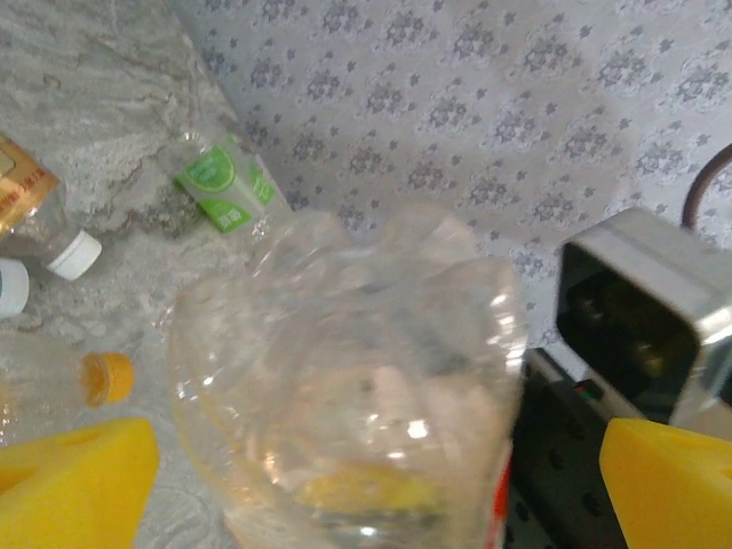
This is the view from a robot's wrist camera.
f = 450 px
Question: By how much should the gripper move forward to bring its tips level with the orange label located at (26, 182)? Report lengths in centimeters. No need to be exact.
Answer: 16 cm.

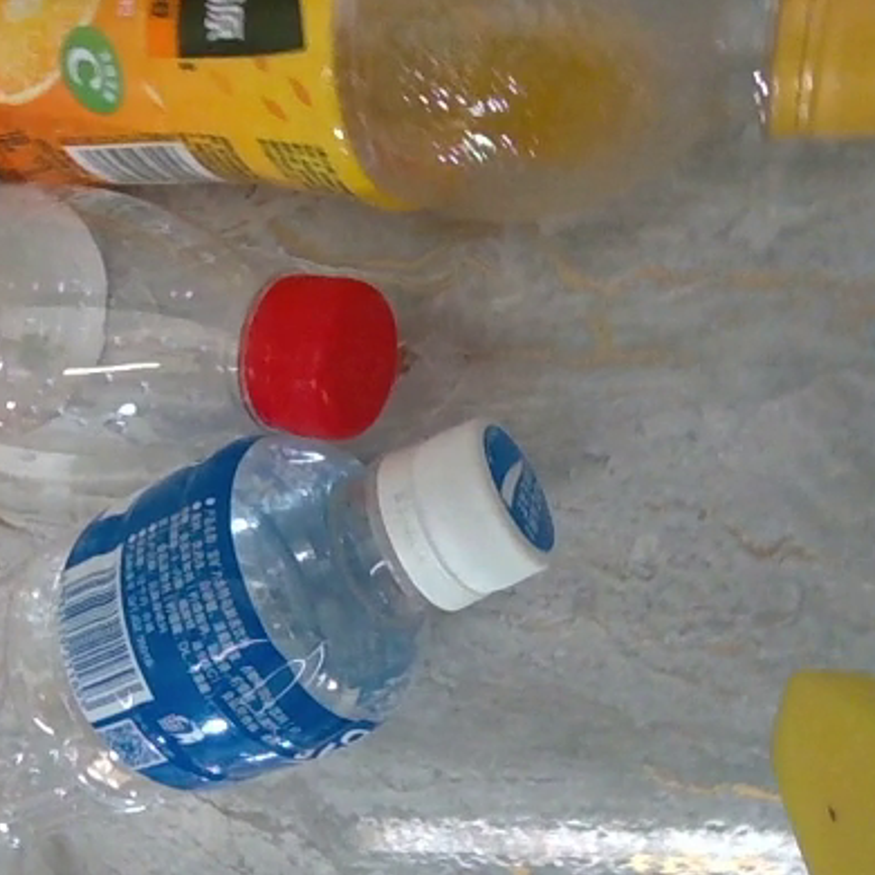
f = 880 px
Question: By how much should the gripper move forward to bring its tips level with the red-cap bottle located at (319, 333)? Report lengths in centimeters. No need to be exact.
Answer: 8 cm.

